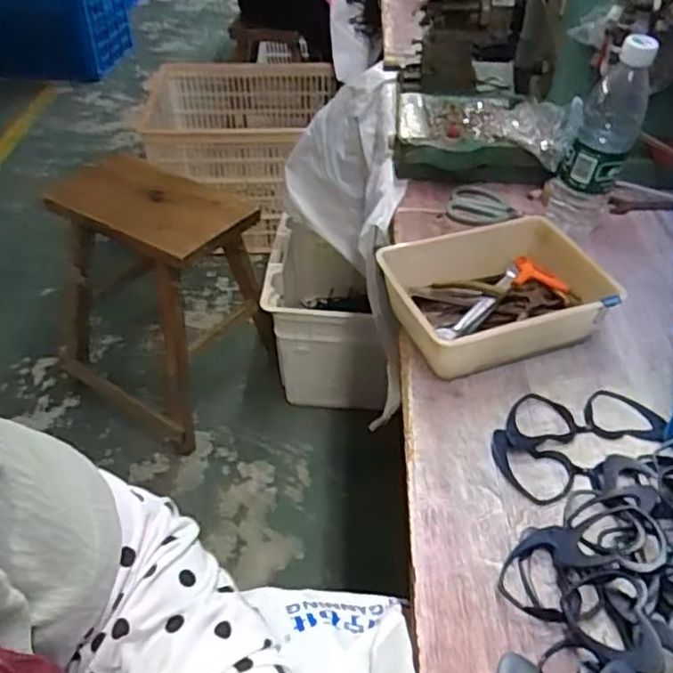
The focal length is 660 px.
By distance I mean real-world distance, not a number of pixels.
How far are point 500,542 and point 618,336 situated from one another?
0.290 meters

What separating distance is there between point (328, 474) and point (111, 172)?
0.800m

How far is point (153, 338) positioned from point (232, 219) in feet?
1.970

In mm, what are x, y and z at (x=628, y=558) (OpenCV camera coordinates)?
(202, 153, 458)

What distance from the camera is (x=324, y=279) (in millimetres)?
1739

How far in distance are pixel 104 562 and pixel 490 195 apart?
0.729 metres

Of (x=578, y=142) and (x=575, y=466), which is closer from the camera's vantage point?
(x=575, y=466)

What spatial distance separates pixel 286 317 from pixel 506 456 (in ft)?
2.803

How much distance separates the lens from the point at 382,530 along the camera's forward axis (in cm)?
131.3

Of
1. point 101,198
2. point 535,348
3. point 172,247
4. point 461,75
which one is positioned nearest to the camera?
point 535,348

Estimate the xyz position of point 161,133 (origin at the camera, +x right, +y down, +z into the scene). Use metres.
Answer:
(-0.488, -0.567, 1.848)

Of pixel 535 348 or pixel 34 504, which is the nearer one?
pixel 34 504

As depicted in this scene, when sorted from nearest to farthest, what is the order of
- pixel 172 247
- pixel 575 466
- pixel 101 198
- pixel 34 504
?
pixel 34 504 < pixel 575 466 < pixel 172 247 < pixel 101 198

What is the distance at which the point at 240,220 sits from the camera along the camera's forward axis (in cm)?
126.9

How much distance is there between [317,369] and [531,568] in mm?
997

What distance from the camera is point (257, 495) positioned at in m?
1.411

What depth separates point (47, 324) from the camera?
1775 millimetres

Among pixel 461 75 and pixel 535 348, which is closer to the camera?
pixel 535 348

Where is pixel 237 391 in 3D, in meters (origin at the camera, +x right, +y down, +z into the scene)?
(-0.243, 0.134, 1.625)

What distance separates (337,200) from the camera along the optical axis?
1.337 meters

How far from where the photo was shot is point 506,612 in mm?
470

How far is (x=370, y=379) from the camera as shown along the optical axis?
1.469m

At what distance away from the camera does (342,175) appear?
1.291m
